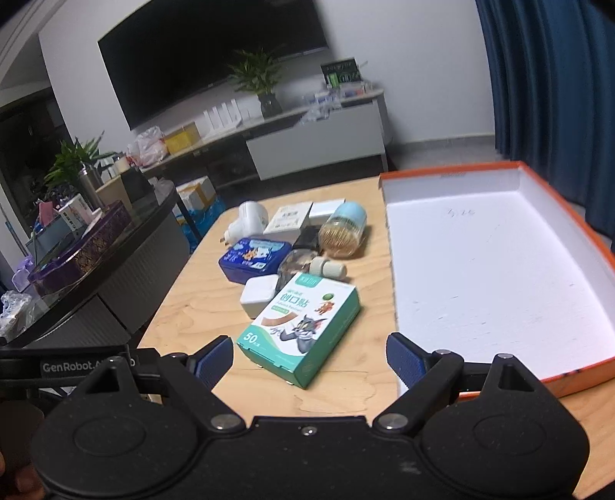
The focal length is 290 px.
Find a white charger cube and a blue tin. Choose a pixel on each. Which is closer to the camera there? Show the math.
White charger cube: pixel (259, 296), depth ≈ 29.2 cm
Blue tin: pixel (253, 259), depth ≈ 33.1 cm
Depths: 29.2 < 33.1
Closer to the camera: white charger cube
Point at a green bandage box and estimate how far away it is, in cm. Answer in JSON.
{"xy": [302, 327], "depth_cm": 22.7}
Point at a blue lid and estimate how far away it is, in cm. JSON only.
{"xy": [350, 212], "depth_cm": 34.5}
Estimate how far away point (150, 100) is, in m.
1.385
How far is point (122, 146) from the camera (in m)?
1.636
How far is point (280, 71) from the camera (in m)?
1.274
